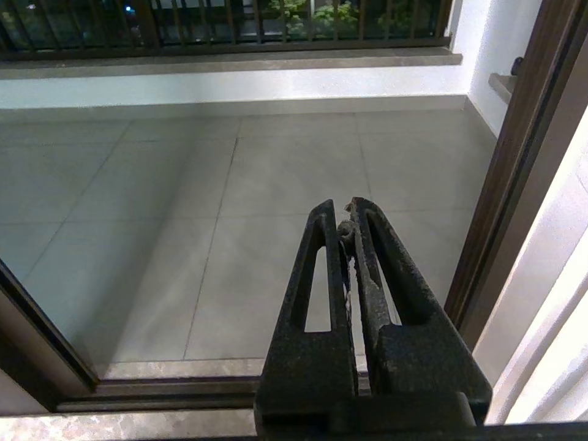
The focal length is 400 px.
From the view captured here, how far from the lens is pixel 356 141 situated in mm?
1669

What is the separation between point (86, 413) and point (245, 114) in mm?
1331

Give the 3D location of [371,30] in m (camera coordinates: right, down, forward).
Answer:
(0.384, -0.939, 1.922)

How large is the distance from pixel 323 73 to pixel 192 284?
120.7 cm

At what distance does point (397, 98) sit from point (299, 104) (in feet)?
1.582

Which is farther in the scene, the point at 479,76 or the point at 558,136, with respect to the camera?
the point at 479,76

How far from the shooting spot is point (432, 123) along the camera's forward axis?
5.727 feet

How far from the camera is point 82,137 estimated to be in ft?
5.822

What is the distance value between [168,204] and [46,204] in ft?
1.480

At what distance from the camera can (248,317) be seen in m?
1.090

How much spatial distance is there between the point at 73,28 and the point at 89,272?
1355 millimetres

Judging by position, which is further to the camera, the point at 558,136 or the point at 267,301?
the point at 267,301

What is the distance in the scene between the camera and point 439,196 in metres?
1.406

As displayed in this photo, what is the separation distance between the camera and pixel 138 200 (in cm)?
145.8

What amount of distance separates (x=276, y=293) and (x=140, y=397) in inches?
16.69

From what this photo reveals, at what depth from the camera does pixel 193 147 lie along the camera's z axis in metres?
1.682

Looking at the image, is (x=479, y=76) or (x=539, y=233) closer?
(x=539, y=233)

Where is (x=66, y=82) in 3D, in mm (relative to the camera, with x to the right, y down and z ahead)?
(-1081, -654, 1917)

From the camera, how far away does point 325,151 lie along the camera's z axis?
1620 millimetres

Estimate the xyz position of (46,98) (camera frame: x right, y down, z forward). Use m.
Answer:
(-1.209, -0.594, 1.973)

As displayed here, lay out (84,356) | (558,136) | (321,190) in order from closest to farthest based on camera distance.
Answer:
(558,136)
(84,356)
(321,190)

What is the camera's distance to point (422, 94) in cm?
193.3

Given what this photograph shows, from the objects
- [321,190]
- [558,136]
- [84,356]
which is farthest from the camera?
[321,190]
